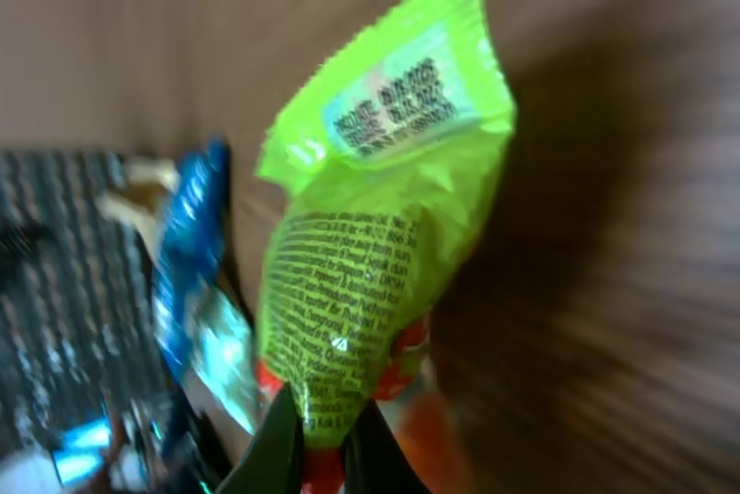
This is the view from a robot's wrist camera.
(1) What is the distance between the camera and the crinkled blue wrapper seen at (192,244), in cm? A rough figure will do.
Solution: The crinkled blue wrapper seen at (192,244) sits about 34 centimeters away.
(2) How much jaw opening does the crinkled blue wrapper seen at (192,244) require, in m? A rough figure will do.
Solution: Roughly 0.05 meters.
